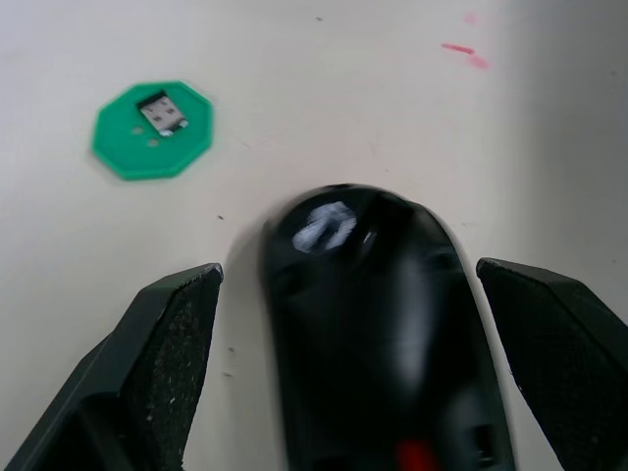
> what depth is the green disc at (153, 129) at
Roughly 162 millimetres.
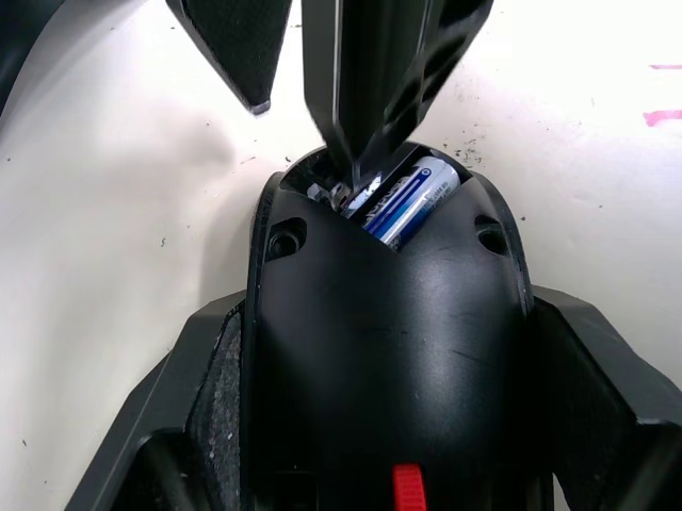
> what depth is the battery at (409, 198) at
Roughly 97 millimetres.
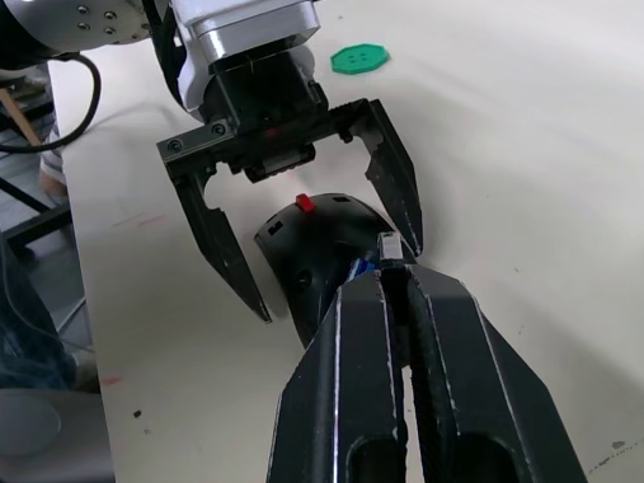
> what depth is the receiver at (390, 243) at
Roughly 115 millimetres.
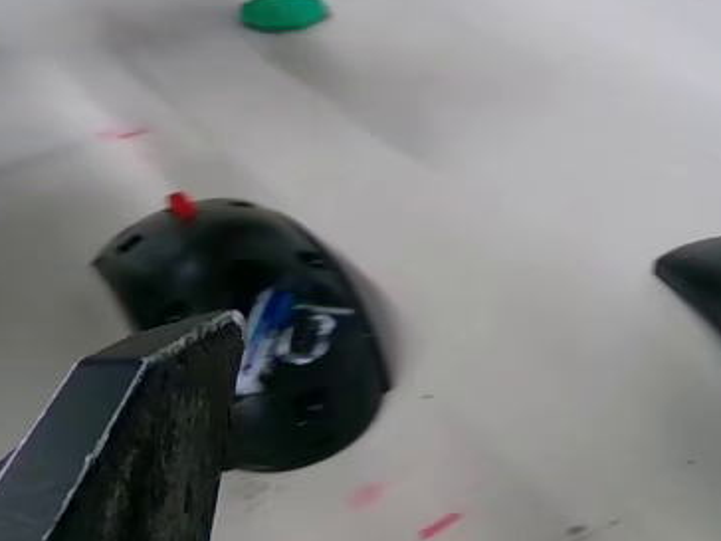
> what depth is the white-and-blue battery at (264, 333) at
Roughly 204 millimetres.
